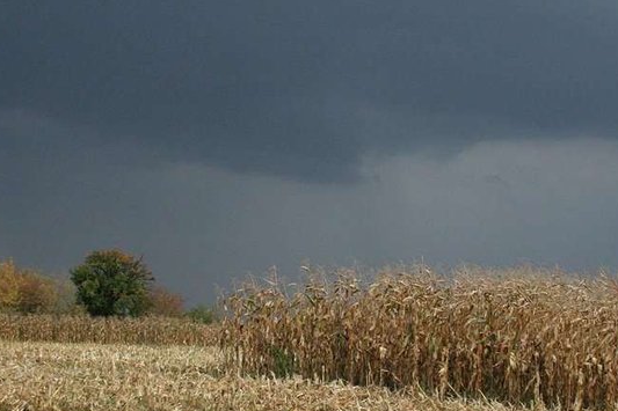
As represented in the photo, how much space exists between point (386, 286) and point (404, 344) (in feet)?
3.71

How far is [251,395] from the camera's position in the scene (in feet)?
34.3

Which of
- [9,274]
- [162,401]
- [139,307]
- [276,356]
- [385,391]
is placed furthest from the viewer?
[9,274]

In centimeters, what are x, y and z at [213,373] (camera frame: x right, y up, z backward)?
(-136, -240, -1371)

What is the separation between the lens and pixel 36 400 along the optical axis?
9.23 metres

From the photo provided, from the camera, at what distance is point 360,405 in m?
10.0

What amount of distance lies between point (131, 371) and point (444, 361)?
4.33 m

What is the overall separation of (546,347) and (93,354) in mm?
9039

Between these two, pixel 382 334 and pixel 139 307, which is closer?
pixel 382 334

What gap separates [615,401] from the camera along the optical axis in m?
11.3

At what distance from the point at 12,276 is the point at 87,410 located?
125 ft

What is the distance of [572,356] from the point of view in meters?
11.5

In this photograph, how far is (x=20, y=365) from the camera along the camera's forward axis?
1416 centimetres

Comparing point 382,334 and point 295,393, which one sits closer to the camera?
point 295,393

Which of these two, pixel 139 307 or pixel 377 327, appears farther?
pixel 139 307

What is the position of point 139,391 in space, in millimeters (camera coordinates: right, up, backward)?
(-1803, -1991, -10243)

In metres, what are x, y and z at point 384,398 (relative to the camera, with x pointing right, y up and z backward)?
(0.86, -2.21, -10.87)

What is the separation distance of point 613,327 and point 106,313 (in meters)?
26.8

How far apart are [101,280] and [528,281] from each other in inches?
989

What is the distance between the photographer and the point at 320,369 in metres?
13.5

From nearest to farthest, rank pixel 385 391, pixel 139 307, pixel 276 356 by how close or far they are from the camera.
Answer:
pixel 385 391
pixel 276 356
pixel 139 307

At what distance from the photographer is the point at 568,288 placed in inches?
509

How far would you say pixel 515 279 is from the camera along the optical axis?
1331 centimetres
